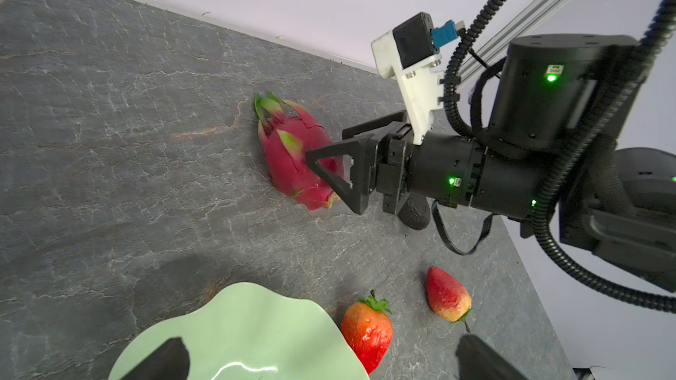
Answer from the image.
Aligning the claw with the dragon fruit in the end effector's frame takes 27 millimeters to the left and 9 millimeters up.
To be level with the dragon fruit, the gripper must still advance 241 millimeters.
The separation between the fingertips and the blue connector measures 210 millimeters.
